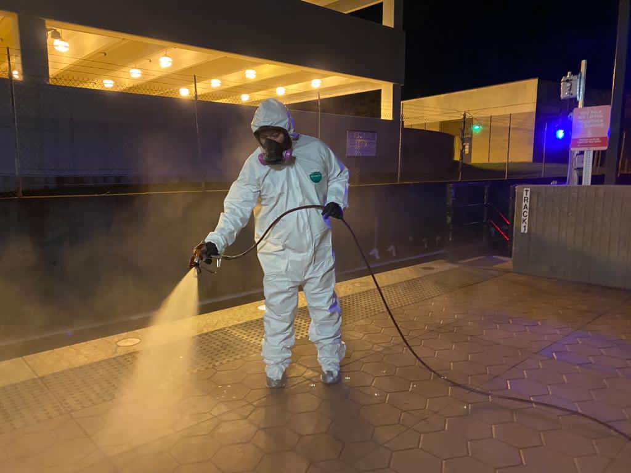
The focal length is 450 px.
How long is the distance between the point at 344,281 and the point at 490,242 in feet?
16.6

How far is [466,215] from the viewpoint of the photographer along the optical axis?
9.55 meters

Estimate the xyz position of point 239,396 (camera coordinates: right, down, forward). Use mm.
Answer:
(-559, 1178, 3334)

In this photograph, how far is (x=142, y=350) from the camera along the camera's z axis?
14.0ft

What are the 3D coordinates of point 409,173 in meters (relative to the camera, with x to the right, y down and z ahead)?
(2.29, -1.53, 11.09)

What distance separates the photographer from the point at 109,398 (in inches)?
131

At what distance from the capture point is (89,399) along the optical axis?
131 inches

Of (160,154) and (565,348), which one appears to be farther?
(160,154)

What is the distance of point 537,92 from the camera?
813 inches

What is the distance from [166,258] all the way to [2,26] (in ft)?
20.8

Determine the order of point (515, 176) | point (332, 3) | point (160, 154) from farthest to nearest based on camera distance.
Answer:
1. point (515, 176)
2. point (332, 3)
3. point (160, 154)

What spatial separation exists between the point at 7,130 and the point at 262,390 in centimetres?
418

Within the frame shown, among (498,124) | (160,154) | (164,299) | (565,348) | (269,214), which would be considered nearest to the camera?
(269,214)

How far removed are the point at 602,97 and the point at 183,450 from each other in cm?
2867

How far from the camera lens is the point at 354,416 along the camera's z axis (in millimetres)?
3055

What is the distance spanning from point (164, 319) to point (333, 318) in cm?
248

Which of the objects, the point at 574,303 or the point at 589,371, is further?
the point at 574,303

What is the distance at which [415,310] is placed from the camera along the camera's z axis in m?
5.32

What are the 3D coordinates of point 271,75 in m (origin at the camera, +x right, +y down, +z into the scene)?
(-1.30, -4.74, 13.38)

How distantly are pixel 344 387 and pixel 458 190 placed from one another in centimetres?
668

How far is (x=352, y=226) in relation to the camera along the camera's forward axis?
7176 millimetres

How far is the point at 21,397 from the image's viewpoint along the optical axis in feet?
11.0

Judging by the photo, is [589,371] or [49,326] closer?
[589,371]
